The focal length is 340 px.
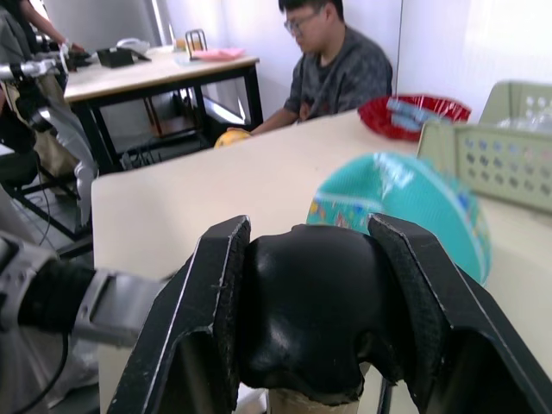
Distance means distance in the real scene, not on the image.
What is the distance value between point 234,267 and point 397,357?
38mm

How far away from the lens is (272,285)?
72 mm

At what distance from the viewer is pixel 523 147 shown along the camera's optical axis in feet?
1.410

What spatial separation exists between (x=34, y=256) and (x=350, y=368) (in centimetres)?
31.0

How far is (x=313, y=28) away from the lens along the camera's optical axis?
3.800 feet

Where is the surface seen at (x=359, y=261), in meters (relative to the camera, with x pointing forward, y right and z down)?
(0.075, 0.018, 0.013)

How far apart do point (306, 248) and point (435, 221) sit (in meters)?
0.215

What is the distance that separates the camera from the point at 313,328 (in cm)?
6.5

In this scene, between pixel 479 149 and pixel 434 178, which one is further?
pixel 479 149

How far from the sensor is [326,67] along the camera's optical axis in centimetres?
124.5

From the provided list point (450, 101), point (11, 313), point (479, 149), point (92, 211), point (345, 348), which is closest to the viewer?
point (345, 348)

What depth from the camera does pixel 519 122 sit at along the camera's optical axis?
58.5 centimetres

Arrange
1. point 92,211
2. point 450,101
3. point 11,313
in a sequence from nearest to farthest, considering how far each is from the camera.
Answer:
point 11,313, point 92,211, point 450,101

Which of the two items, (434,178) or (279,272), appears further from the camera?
(434,178)

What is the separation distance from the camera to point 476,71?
30.74 inches

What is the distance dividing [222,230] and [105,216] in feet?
1.964

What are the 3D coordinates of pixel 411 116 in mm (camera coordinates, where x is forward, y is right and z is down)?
(742, 298, -189)

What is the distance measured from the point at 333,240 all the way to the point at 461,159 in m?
0.492

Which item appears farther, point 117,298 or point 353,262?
point 117,298

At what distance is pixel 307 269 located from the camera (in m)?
0.073

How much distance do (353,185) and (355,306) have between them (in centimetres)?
26.1

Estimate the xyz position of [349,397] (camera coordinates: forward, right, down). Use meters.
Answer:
(0.060, 0.013, 0.035)

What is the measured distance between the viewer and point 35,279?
269 mm
